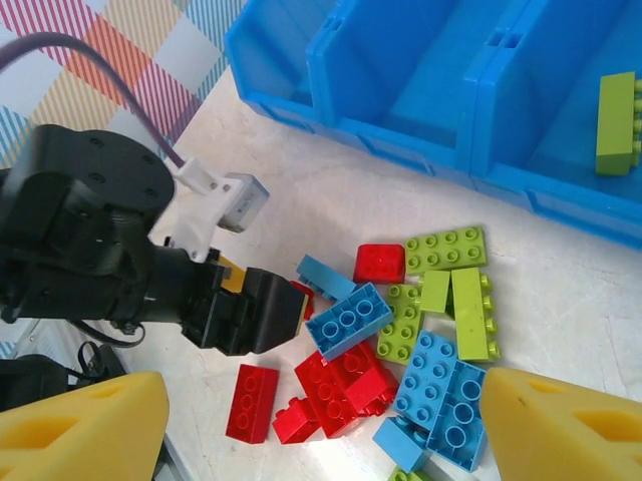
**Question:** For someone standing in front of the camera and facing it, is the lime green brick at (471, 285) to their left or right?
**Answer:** Left.

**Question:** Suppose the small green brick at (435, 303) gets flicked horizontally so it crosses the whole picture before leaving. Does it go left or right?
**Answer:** Left.

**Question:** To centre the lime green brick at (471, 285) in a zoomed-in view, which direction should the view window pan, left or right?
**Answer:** Right.

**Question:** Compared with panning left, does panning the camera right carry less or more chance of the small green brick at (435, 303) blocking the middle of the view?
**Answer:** More.

